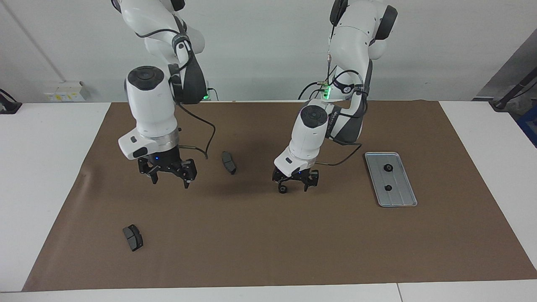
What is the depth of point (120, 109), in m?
1.196
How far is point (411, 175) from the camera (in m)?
1.012
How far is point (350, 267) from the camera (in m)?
0.812
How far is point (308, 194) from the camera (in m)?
0.962
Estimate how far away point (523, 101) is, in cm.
228.5
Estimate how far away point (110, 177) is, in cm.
98.5
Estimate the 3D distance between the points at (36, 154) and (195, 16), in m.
1.078
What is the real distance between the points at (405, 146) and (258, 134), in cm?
62.9
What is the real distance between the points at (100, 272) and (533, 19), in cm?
264.5
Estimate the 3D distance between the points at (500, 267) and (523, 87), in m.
0.845
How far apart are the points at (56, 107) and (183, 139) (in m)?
0.641
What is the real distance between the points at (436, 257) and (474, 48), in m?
1.683
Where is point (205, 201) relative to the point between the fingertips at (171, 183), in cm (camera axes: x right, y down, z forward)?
5.2, 9.0, 19.0
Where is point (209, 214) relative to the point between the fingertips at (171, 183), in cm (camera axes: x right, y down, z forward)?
7.4, 12.9, 15.9
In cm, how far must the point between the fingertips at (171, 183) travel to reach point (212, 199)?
22.6
